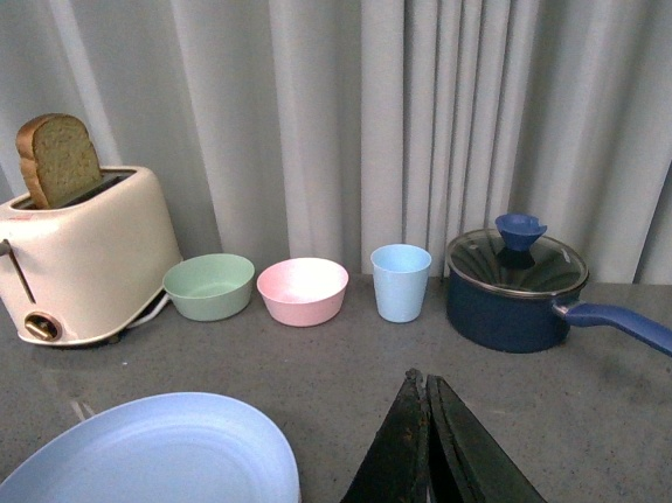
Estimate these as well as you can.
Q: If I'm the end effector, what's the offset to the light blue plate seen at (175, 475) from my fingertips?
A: 0.171m to the left, 0.255m down, 0.174m forward.
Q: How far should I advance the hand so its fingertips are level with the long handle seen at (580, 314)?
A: Approx. 0.331m.
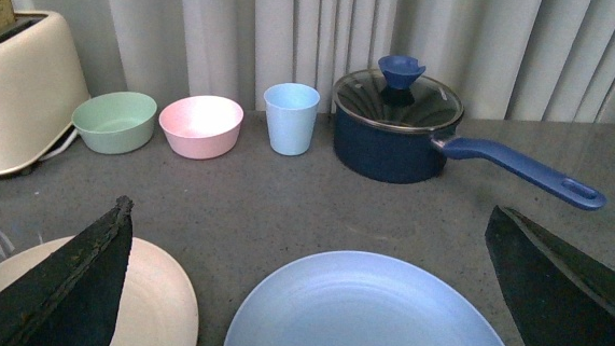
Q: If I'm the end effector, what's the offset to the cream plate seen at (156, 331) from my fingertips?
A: 0.104m to the left, 0.261m down, 0.145m forward.
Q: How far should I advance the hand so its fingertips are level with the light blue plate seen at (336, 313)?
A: Approx. 0.169m.
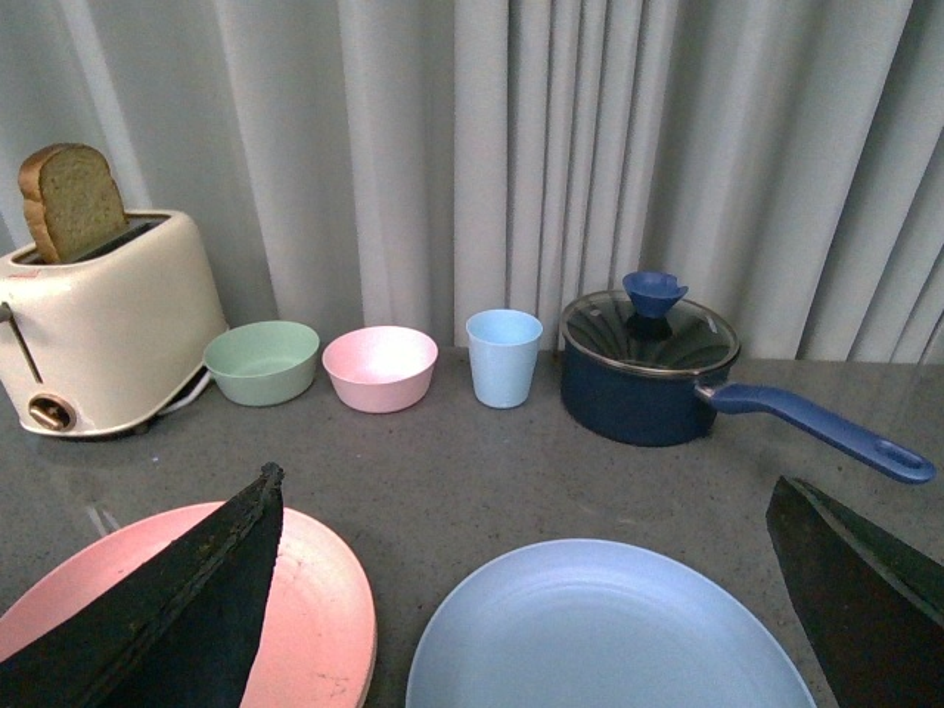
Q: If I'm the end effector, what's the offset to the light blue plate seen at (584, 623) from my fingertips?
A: 0.065m to the right, 0.269m down, 0.169m forward.
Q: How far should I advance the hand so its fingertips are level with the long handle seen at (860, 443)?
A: Approx. 0.254m.
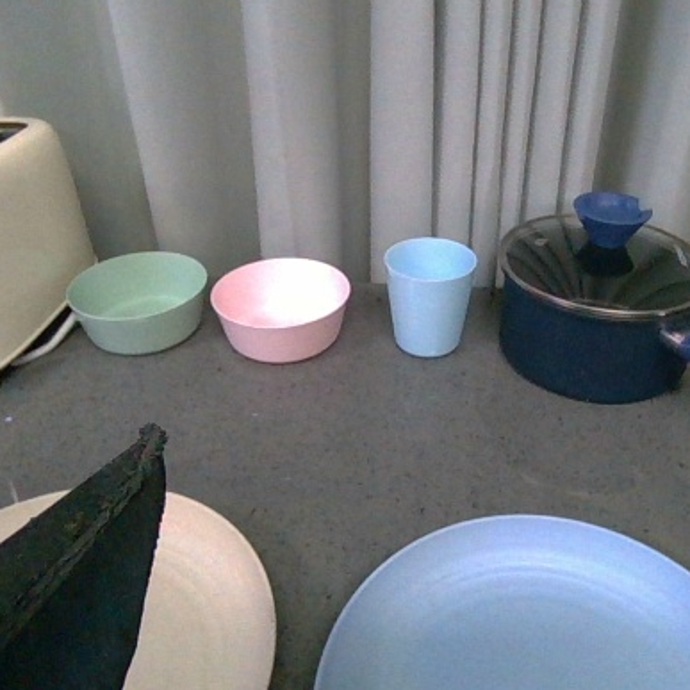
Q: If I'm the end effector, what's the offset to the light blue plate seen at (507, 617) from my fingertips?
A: 0.052m to the right, 0.269m down, 0.169m forward.
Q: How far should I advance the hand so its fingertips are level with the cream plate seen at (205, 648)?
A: Approx. 0.145m.
